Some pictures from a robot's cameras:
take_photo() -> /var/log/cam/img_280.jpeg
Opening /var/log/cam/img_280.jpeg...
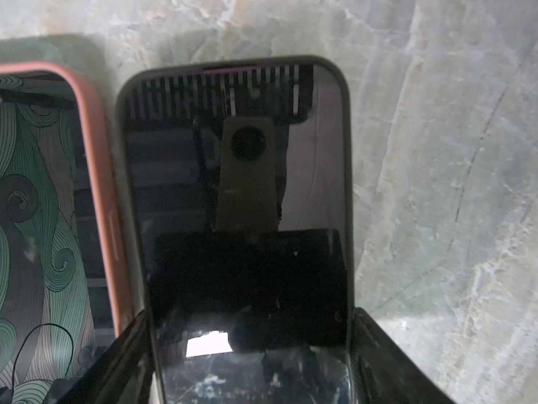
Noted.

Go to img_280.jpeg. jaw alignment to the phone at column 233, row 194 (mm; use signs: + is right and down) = [-5, -48]
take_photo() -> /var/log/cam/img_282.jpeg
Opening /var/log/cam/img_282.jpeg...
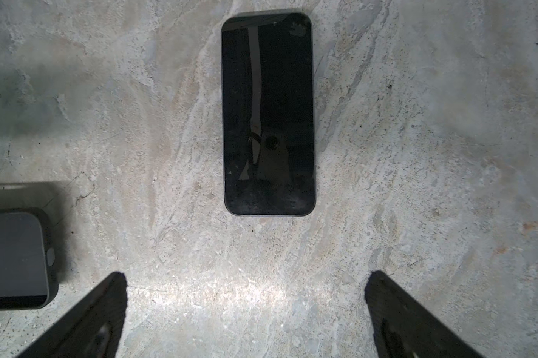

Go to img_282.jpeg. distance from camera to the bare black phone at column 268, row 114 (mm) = 197
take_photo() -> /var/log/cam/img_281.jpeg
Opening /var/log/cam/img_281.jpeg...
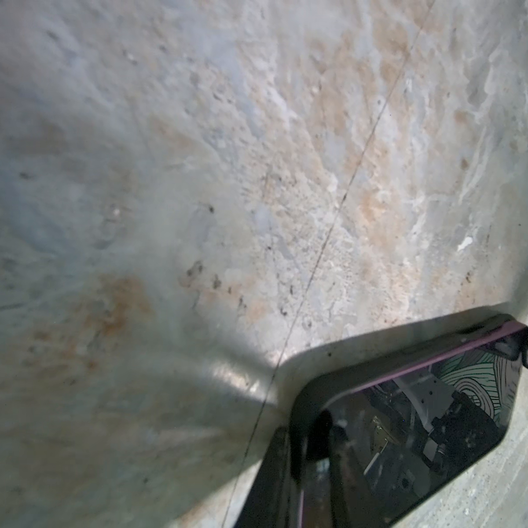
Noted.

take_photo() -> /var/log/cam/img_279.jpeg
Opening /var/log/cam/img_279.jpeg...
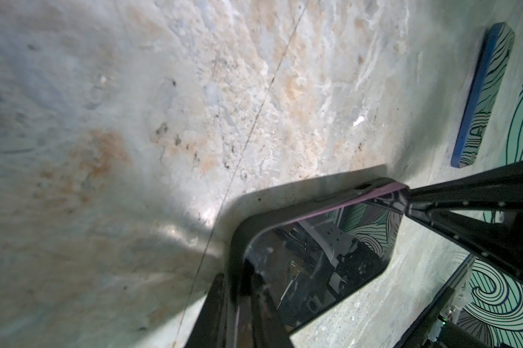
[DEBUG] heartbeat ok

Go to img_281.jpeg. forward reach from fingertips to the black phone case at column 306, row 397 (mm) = 8
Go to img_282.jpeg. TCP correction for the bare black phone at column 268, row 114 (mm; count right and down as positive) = [21, -16]
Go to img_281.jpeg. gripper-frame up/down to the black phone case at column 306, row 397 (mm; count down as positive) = -10
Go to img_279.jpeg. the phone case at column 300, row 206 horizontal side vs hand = right
